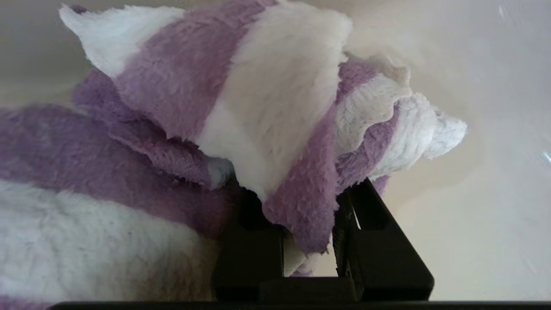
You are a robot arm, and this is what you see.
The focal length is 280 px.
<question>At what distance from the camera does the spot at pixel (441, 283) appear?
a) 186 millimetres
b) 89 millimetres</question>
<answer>a</answer>
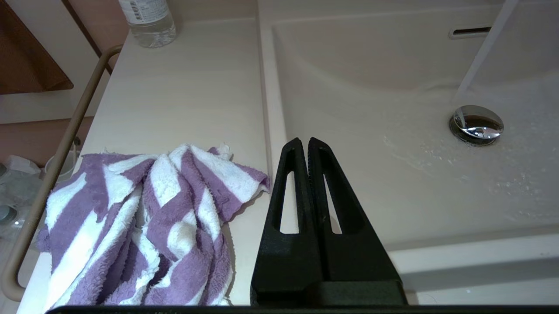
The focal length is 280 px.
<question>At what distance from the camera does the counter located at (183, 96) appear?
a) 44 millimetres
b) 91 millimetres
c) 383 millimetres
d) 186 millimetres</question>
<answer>c</answer>
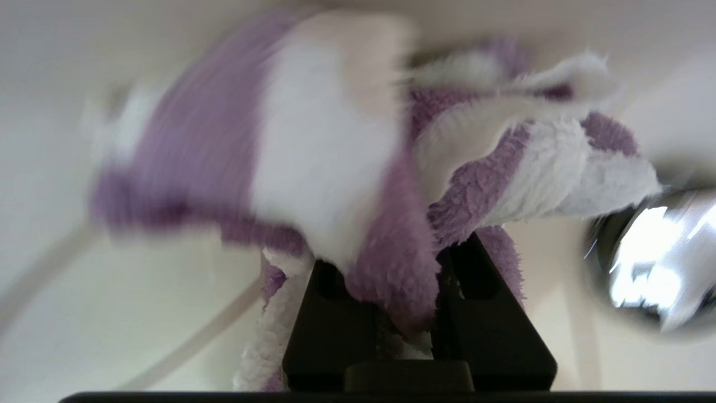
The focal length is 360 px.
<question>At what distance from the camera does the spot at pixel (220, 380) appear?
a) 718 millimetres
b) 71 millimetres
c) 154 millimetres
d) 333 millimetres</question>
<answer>c</answer>
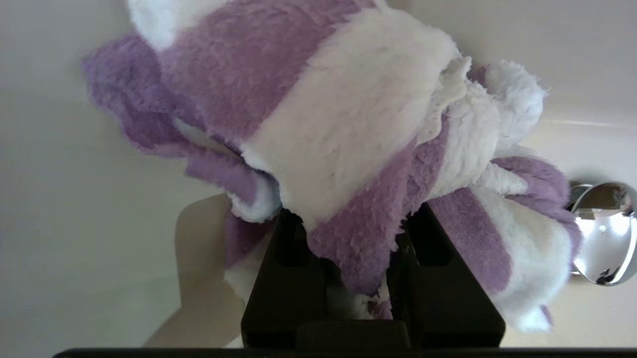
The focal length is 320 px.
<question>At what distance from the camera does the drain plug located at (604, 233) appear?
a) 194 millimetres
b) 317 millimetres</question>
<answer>a</answer>
